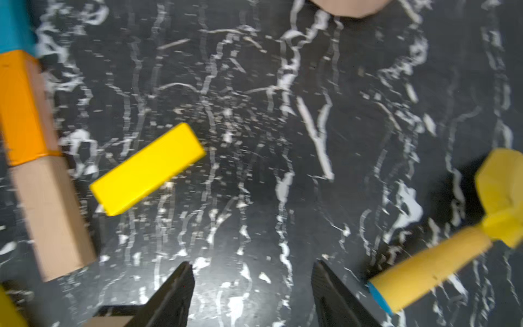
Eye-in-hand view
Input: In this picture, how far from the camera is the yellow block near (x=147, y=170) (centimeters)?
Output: 15.2 cm from the camera.
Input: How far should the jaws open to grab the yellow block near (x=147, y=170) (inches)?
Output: Best guess: 1.3 in.
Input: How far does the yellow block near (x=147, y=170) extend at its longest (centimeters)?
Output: Around 9.2 cm, longest side.
